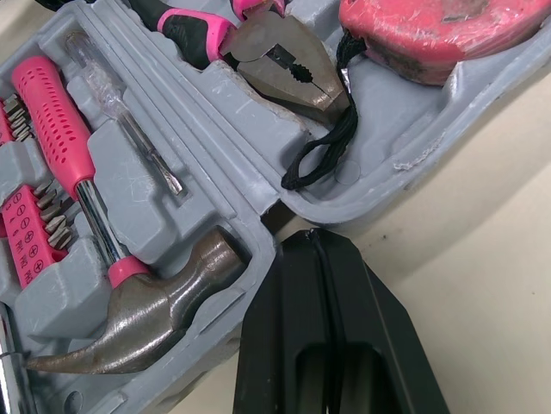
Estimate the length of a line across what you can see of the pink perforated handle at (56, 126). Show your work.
Physical span ≈ 1.9 cm
Edge pixels: (38, 135), (80, 116)
Span in the image = sqrt((80 - 38)^2 + (135 - 116)^2) = 46 px
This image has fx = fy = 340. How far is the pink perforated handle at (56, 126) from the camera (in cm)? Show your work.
Depth = focal length * physical span / span in the image = 340 * 1.9 / 46 = 14.0 cm
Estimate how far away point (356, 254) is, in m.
0.081
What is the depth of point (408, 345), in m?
0.060
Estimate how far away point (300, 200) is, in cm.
9.3
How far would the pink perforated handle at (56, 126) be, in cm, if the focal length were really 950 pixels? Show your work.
Depth = focal length * physical span / span in the image = 950 * 1.9 / 46 = 39.2 cm
